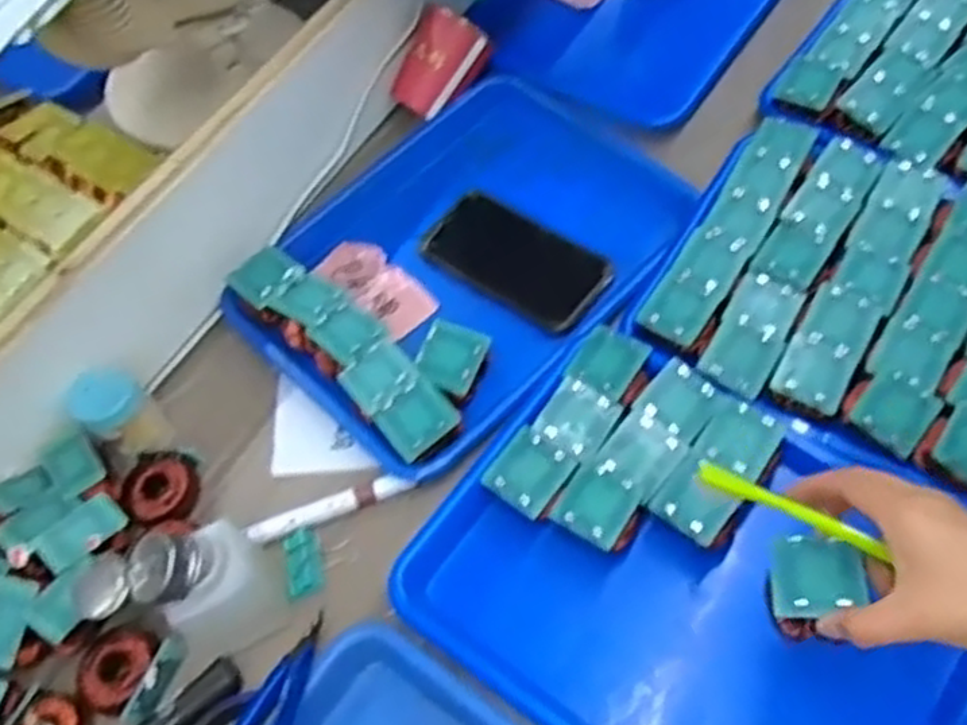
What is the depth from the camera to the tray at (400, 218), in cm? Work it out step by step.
Edge pixels: (319, 406), (600, 131)
Actual span across the line of sight ≈ 31.5 cm
Span in pixels = sqrt((600 - 319)^2 + (406 - 131)^2) = 393 px
Focal length ≈ 900 px
Depth = focal length * actual span / span in pixels = 900 * 31.5 / 393 = 72.1 cm
